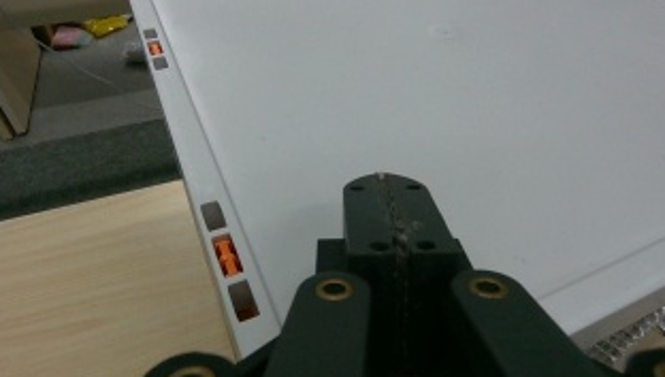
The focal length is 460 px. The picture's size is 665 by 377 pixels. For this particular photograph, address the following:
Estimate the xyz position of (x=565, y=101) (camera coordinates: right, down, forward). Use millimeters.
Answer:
(81, -30, 157)

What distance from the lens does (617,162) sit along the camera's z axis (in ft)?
0.43

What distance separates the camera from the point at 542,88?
0.535 feet

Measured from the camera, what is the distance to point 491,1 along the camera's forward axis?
0.722 feet

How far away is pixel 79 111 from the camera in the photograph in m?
1.57

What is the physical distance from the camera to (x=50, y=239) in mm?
336

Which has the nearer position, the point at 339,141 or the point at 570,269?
the point at 570,269

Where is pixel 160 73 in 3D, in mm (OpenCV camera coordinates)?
(-62, -41, 167)

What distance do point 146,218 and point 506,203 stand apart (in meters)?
0.31

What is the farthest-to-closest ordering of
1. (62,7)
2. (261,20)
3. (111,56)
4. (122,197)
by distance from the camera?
(111,56)
(62,7)
(122,197)
(261,20)

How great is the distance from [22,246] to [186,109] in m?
0.26

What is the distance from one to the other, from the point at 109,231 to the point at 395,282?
0.32 meters

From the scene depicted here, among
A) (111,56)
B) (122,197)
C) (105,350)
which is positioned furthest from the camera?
(111,56)

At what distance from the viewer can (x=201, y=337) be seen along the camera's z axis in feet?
0.92

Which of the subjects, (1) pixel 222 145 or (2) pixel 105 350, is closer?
(1) pixel 222 145

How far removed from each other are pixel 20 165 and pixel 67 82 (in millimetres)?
471

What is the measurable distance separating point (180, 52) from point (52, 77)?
1869mm

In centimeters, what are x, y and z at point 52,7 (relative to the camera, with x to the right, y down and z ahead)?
(-77.7, -50.3, 128.7)

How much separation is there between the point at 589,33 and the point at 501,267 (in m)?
0.15

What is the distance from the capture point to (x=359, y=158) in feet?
0.41

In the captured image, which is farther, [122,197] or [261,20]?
[122,197]

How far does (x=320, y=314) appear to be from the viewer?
0.213ft

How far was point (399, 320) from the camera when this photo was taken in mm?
78
